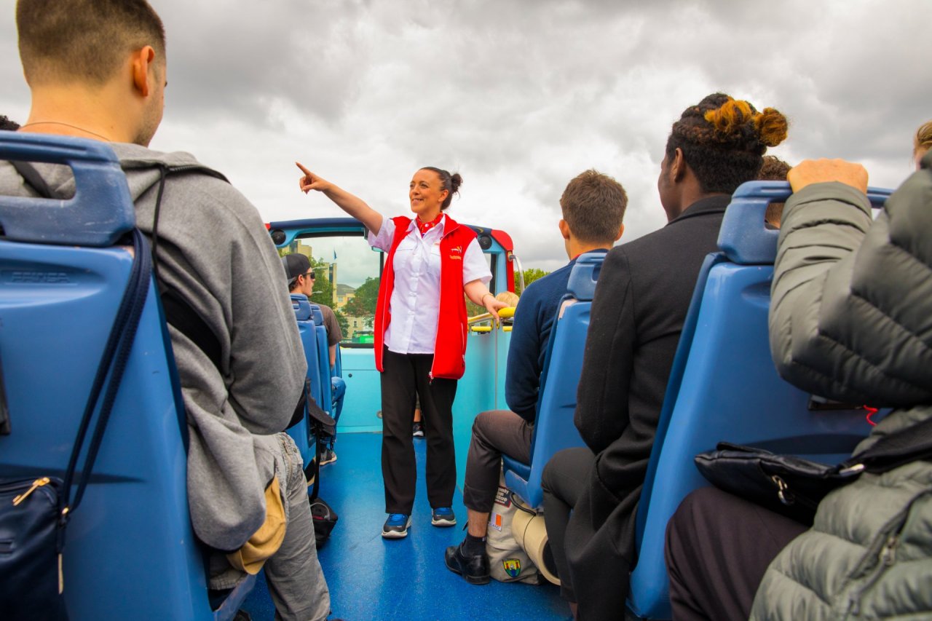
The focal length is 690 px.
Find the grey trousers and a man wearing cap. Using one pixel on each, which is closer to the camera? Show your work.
Grey trousers: pixel (490, 453), depth ≈ 222.4 cm
Man wearing cap: pixel (330, 324), depth ≈ 425.9 cm
Compare the depths: 222.4 < 425.9
Closer: grey trousers
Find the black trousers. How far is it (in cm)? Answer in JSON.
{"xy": [398, 432], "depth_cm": 259.2}
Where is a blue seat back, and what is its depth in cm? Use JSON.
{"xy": [729, 387], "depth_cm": 117.9}
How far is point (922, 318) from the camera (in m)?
0.81
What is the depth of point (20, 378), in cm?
108.9
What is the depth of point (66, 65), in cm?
124.5
